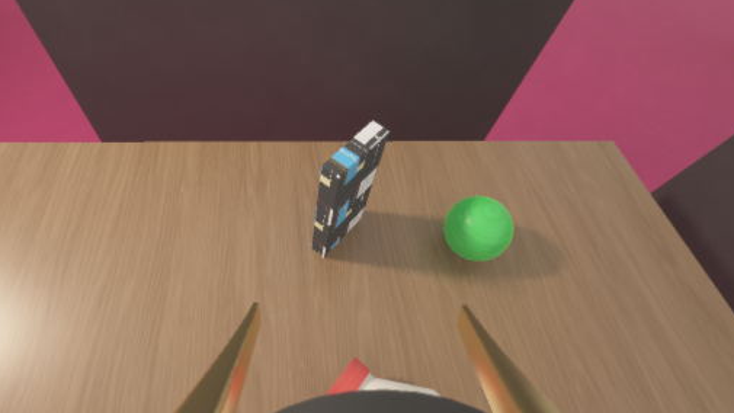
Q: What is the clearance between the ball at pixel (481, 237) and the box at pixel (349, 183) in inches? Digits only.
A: 2.8
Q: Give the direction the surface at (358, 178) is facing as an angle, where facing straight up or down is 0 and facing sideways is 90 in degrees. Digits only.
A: 90
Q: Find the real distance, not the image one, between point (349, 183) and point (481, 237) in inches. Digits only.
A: 4.8
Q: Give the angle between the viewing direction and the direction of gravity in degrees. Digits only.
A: 36
